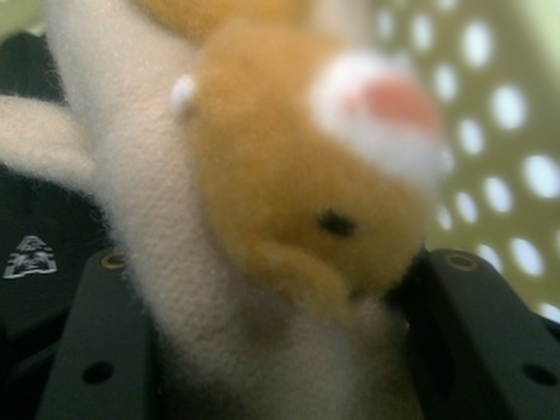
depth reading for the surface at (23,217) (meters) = 0.117
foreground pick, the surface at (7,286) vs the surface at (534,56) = surface at (534,56)
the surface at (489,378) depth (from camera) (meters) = 0.052
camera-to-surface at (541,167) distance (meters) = 0.079
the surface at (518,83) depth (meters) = 0.078
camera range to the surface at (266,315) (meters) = 0.063
